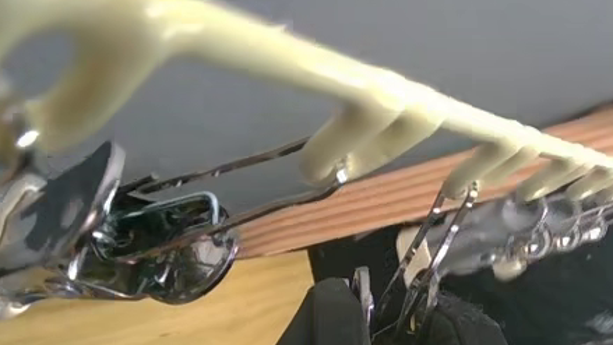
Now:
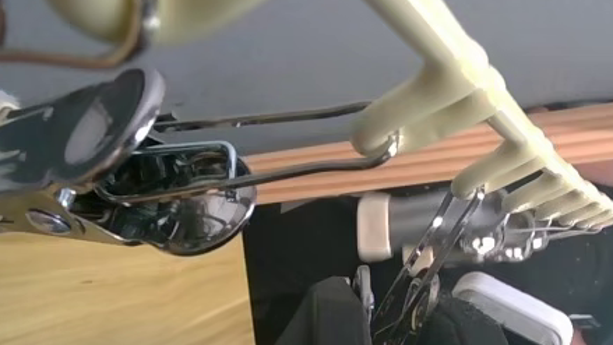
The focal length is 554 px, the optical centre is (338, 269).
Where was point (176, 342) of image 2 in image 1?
out of view
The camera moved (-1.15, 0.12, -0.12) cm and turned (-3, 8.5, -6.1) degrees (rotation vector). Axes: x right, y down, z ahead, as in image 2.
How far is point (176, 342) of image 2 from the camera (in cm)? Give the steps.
Same point in image 1: out of view, so can't triangulate
Estimated depth ≈ 43.7 cm
